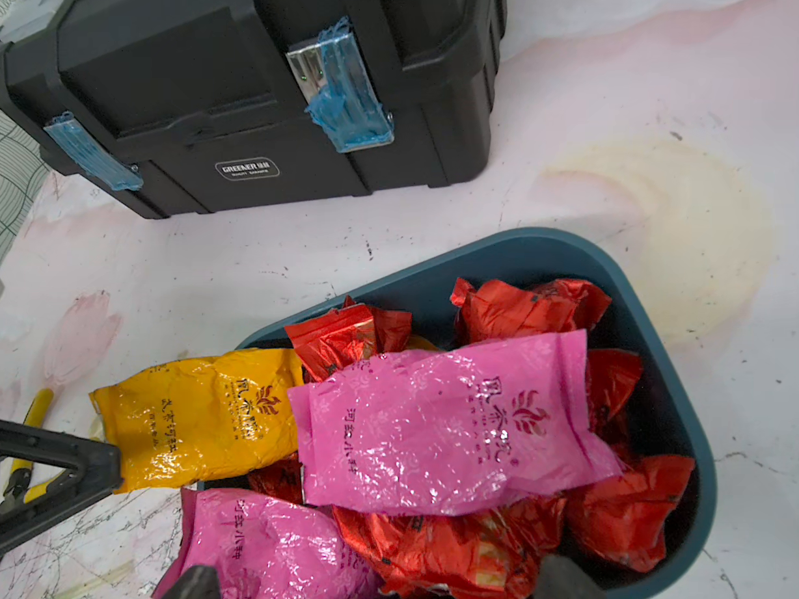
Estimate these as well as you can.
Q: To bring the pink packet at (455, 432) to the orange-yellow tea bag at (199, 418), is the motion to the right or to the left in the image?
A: left
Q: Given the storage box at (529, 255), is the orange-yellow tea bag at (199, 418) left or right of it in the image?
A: left
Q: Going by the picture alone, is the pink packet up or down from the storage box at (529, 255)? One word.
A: down
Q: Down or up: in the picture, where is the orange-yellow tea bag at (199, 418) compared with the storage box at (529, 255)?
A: down
